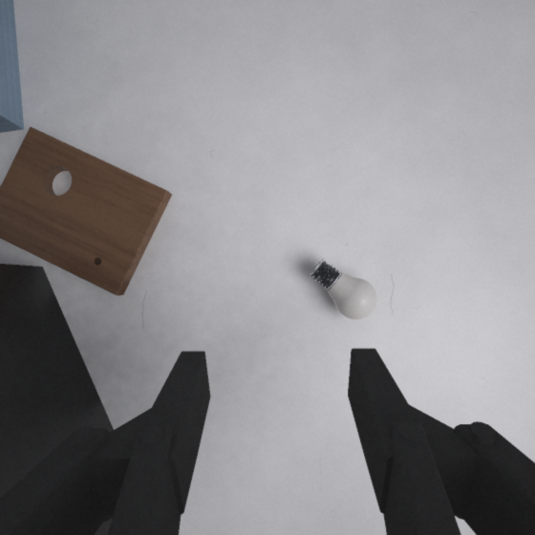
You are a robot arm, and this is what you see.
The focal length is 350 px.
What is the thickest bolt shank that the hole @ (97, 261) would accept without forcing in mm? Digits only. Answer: 4
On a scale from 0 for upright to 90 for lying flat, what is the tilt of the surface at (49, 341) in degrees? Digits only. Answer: 0
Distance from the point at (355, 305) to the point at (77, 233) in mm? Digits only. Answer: 147
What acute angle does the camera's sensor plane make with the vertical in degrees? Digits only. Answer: 86
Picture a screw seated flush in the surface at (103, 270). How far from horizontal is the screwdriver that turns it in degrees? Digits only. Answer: 90
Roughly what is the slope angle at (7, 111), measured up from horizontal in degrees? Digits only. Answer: 90
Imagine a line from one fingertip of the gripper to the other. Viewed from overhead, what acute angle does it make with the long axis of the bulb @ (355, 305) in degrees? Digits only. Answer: 40
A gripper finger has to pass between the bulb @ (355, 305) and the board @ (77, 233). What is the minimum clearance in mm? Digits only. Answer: 85
